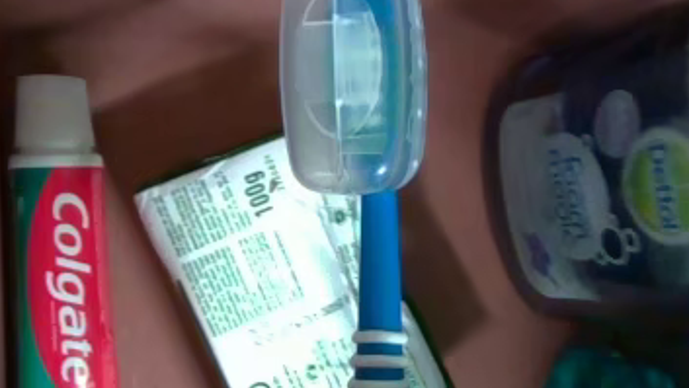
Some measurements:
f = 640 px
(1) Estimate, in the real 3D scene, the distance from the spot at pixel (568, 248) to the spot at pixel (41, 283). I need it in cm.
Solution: 12.8 cm
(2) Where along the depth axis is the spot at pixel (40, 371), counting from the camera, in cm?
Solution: 15.1 cm
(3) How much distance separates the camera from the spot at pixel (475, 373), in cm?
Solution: 20.2 cm
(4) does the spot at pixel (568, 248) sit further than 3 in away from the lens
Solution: yes
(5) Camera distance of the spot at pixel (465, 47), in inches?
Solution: 8.0 in
